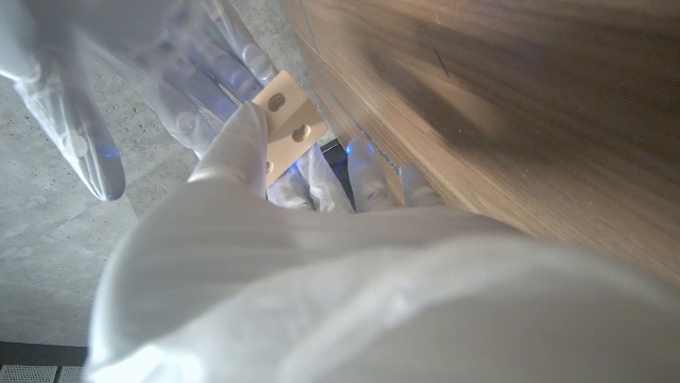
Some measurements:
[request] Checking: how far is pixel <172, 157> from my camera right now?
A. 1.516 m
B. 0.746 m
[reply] B.
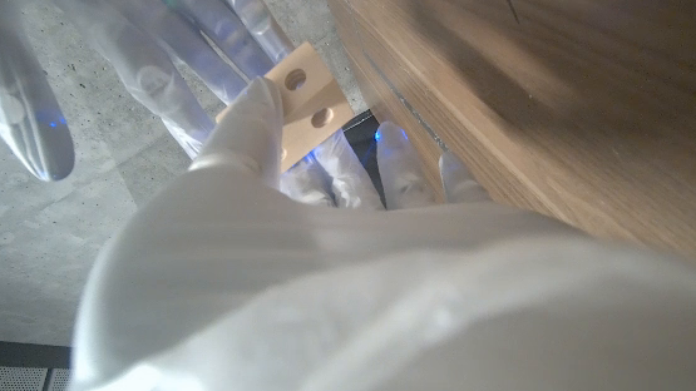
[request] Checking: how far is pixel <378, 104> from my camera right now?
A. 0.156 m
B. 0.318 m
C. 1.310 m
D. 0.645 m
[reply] D.
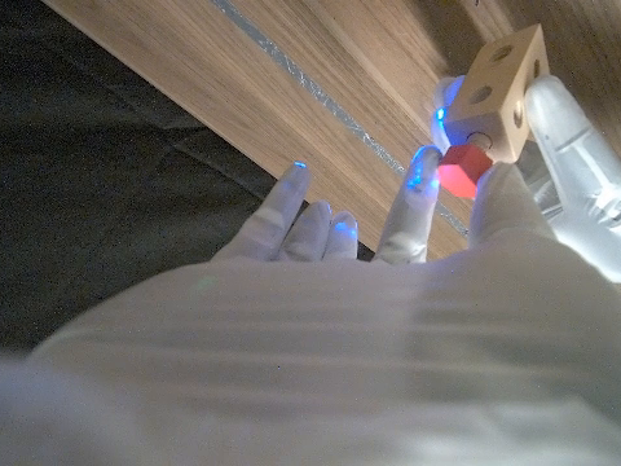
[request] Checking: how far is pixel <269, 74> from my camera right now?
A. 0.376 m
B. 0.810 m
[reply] A.
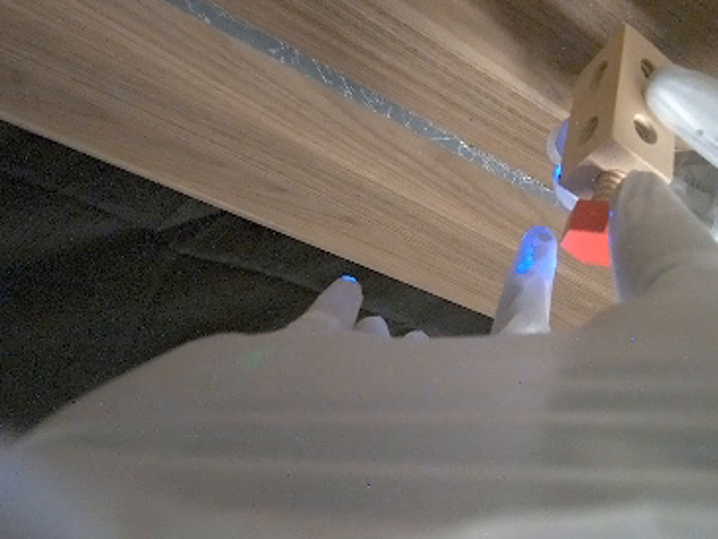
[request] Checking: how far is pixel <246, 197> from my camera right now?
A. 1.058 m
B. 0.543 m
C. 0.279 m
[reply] B.
